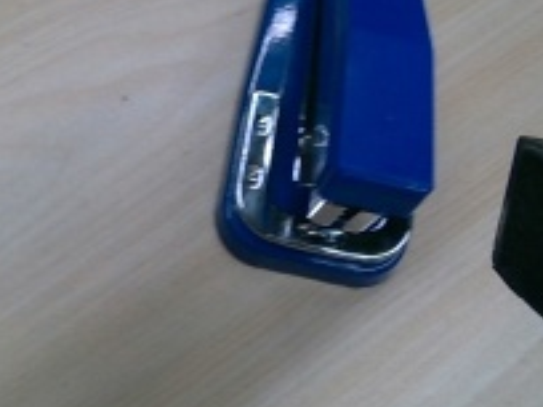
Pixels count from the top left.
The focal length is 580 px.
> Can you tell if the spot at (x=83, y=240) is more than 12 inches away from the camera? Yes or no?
No
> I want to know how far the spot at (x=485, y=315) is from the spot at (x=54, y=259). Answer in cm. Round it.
13 centimetres
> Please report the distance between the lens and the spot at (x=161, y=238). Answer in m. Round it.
0.17 metres
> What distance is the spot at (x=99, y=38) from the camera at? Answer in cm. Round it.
19 centimetres
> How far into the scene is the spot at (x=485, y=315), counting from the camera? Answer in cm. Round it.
19 centimetres
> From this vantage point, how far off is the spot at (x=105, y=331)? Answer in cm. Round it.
16 centimetres
